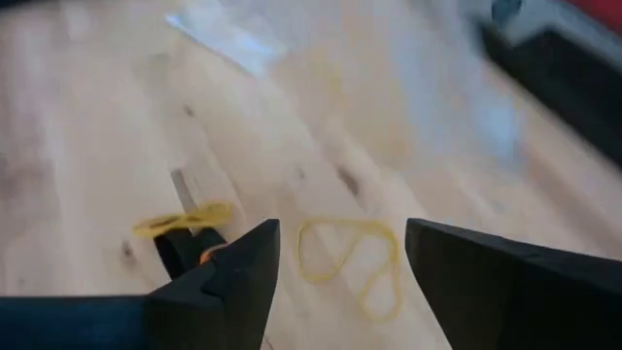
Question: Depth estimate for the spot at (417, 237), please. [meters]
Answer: 0.098 metres.

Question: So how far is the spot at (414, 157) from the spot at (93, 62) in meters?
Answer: 0.357 metres.

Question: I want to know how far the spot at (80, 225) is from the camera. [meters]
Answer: 0.254 metres.

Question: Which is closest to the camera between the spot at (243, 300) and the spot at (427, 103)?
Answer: The spot at (243, 300).

